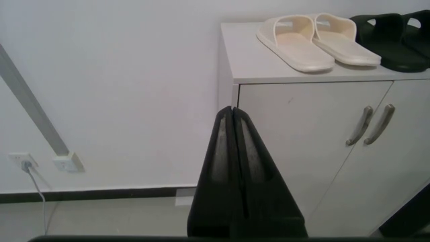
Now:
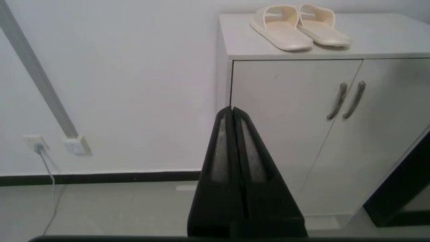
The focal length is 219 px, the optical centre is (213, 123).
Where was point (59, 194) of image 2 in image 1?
[51, 211]
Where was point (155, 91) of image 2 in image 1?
[151, 106]
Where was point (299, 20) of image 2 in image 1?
[315, 33]
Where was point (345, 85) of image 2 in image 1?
[370, 109]
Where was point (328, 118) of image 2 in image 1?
[347, 144]
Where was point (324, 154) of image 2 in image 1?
[339, 181]
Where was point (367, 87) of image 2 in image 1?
[396, 110]
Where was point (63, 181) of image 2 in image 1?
[54, 198]
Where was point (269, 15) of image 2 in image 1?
[278, 25]
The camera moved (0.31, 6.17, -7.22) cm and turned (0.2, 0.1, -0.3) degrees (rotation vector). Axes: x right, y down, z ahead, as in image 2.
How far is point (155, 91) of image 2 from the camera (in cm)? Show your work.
In image 1: (151, 106)
Lens distortion: small
With the camera's turn undone = (151, 106) rotated by (-0.2, -0.1, 0.3) degrees = (151, 106)
Parallax in y = 106 − 91 = 15 px
Pixels from centre = 106 − 123 = -17 px
Depth = (focal length × move down − pixels from centre × move ahead) / parallax = (219 × 6.17 − (-17) × (-7.22)) / 15 = (1351.23 − 122.74) / 15 = 1228.49 / 15 = 81.9 cm
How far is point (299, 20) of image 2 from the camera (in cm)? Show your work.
In image 1: (315, 33)
Lens distortion: small
With the camera's turn undone = (315, 33) rotated by (-0.2, -0.1, 0.3) degrees = (315, 34)
Parallax in x = 315 − 299 = 16 px
Pixels from centre = 315 − 213 = 102 px
Depth = (focal length × move right − pixels from centre × move ahead) / parallax = (219 × 0.31 − 102 × (-7.22)) / 16 = (67.89 − (-736.44)) / 16 = 804.33 / 16 = 50.3 cm
